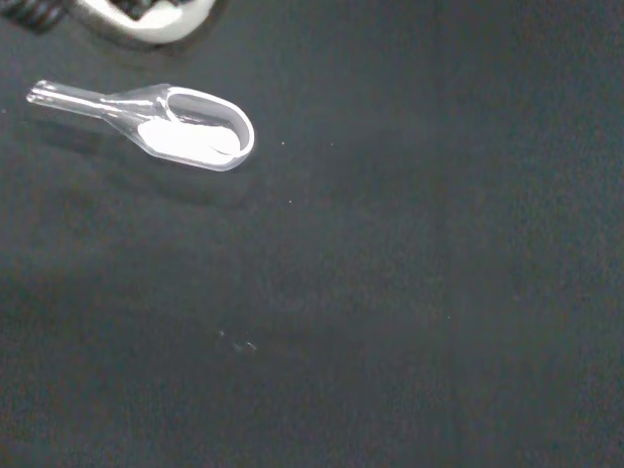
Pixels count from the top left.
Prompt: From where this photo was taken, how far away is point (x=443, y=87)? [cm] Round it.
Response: 39 cm.

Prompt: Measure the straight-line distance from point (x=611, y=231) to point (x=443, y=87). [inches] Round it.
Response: 5 in.

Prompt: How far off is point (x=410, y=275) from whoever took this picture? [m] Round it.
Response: 0.31 m.

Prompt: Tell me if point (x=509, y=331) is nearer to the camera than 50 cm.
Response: Yes.

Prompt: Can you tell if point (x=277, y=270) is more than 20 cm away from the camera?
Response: Yes.

